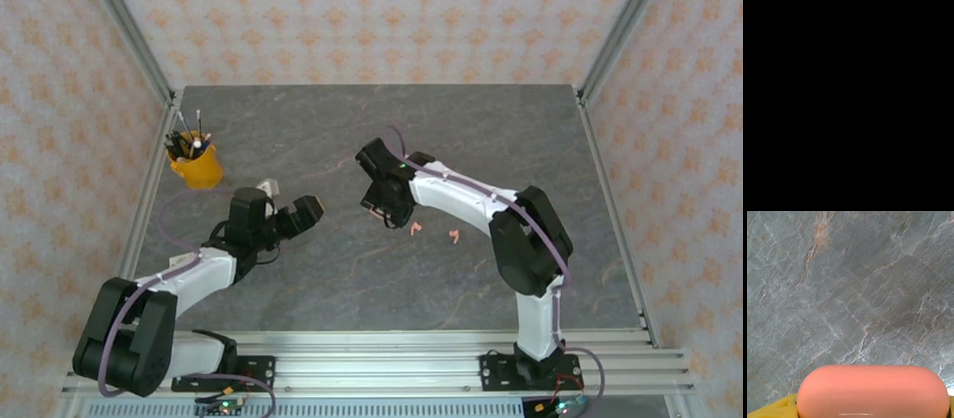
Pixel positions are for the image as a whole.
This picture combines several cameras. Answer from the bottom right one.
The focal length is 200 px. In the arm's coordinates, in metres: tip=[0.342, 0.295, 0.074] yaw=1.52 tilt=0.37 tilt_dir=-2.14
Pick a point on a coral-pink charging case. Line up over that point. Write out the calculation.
Coral-pink charging case: pixel (873, 408)
Where the gripper would land: (878, 407)
Gap right in the image ~ 0.005 m (measured parallel to the ground, though from here the point appears left of the landing spot)
Gap up in the image ~ 0.015 m
Image right, in the arm's axes = (cos(yaw), sin(yaw)) = (cos(1.52), sin(1.52)) = (0.051, 0.999)
Image up, in the arm's axes = (-sin(yaw), cos(yaw)) = (-0.999, 0.051)
Move = gap right * image right + gap up * image up = 0.005 * (0.051, 0.999) + 0.015 * (-0.999, 0.051) = (-0.015, 0.006) m
Target = tip + move = (0.342, 0.295) + (-0.015, 0.006) = (0.327, 0.301) m
Distance to move = sqrt((-0.015)**2 + 0.006**2) = 0.016 m
Already lined up (within 0.02 m)? 0.016 < 0.02, so yes
